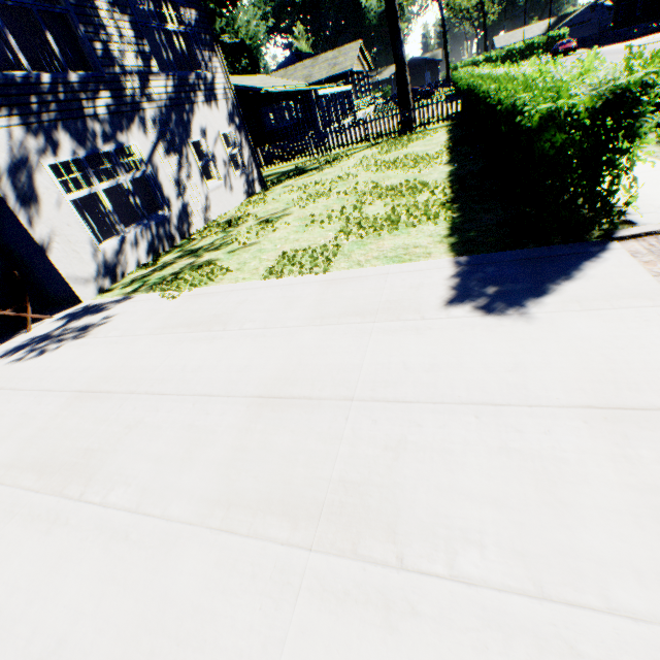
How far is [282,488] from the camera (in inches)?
98.3

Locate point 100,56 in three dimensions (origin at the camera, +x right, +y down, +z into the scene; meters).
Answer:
(-5.80, -6.92, 8.34)

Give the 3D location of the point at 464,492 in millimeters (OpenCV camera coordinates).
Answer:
(873, 1054, 2141)

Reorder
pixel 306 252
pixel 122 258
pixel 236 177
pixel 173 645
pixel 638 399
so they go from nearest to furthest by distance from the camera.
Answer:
pixel 173 645, pixel 638 399, pixel 306 252, pixel 122 258, pixel 236 177

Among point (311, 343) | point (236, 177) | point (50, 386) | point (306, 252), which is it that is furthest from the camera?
point (236, 177)

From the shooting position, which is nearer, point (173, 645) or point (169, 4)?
point (173, 645)

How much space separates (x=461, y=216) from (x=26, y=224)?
866 cm

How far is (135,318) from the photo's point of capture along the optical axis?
609 cm

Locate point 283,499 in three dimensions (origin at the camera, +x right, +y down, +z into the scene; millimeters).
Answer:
(-344, 1244, 2420)

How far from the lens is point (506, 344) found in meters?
3.12

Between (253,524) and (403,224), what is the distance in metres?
5.87

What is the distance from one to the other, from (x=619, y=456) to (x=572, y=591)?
915 mm

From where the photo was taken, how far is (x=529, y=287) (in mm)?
3781

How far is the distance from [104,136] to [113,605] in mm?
10074

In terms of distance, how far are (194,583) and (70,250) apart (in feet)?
26.6

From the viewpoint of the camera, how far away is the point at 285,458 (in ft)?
8.90

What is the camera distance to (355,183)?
436 inches

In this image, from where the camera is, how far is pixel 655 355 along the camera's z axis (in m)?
2.62

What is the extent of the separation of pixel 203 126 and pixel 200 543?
13346 millimetres

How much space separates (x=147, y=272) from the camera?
8484mm

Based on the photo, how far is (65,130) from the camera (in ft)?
24.6

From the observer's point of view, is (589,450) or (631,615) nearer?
(631,615)

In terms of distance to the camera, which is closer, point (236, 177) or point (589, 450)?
point (589, 450)
